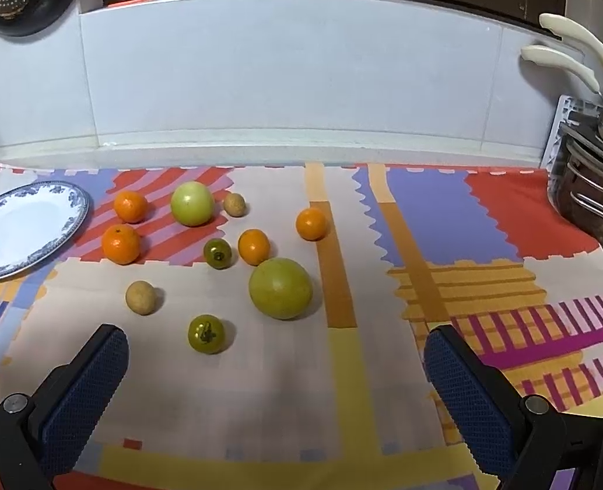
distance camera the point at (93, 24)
around 351 mm
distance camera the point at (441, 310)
around 309 mm
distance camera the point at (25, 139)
around 440 mm
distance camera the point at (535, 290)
around 328 mm
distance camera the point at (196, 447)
around 202 mm
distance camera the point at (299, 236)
around 386 mm
